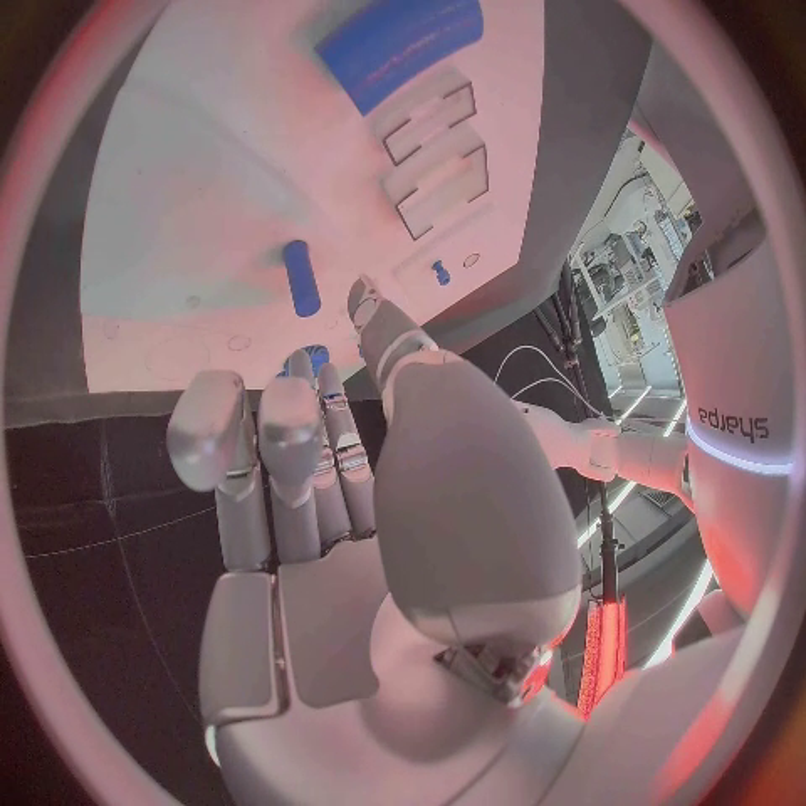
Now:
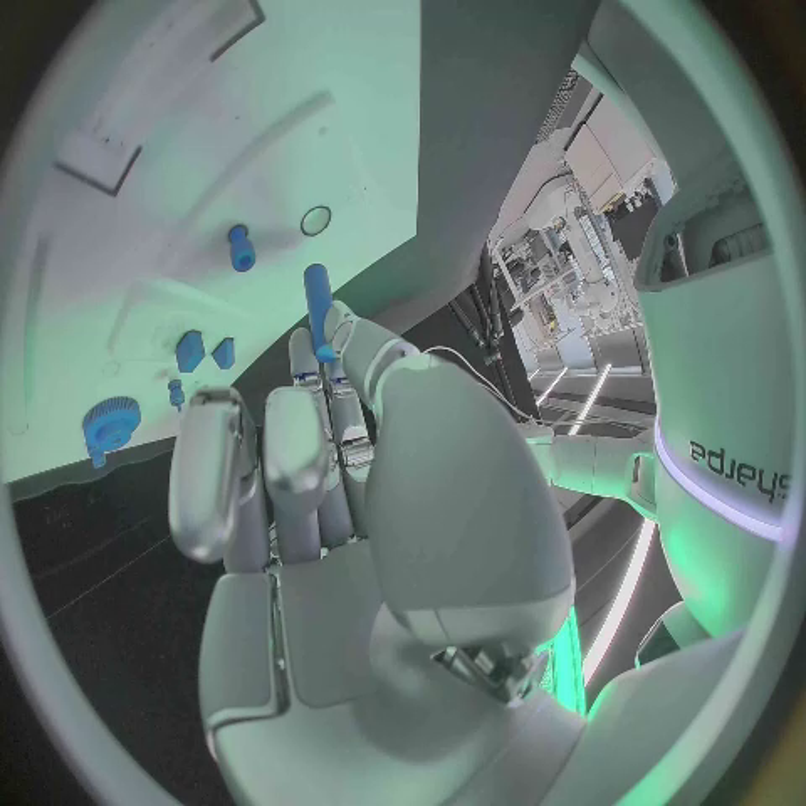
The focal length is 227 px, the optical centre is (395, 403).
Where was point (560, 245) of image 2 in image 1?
[642, 251]
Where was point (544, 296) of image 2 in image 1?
[628, 306]
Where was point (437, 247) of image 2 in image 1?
[528, 268]
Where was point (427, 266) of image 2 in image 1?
[520, 281]
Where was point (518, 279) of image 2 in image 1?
[600, 286]
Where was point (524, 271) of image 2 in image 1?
[607, 277]
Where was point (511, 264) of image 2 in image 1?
[593, 270]
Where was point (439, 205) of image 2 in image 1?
[531, 243]
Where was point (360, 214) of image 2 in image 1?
[487, 253]
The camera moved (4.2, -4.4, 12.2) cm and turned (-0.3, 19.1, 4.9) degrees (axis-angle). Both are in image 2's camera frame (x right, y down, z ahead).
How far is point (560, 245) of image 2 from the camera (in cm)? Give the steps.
In image 1: (642, 251)
Lens distortion: too large to triangulate
Depth by eye ≈ 239.0 cm
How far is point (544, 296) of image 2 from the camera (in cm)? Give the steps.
In image 1: (628, 306)
Lens distortion: too large to triangulate
Depth by eye ≈ 291.0 cm
